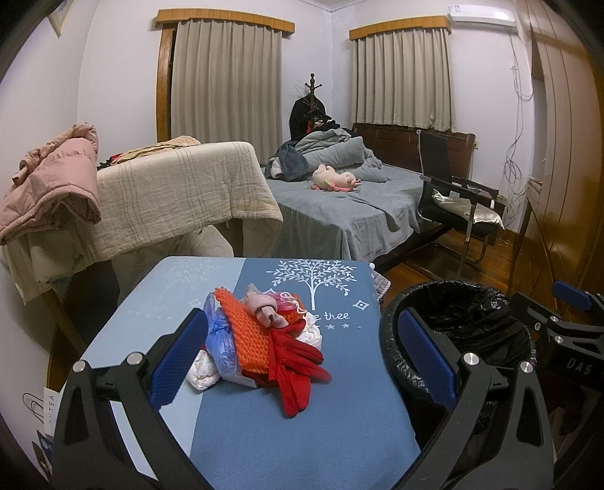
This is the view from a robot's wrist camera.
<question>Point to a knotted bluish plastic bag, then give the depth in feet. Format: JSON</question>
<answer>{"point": [221, 339], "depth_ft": 1}</answer>
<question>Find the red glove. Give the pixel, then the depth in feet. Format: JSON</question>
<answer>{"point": [298, 365], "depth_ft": 1}</answer>
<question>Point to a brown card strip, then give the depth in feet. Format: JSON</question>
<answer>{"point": null, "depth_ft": null}</answer>
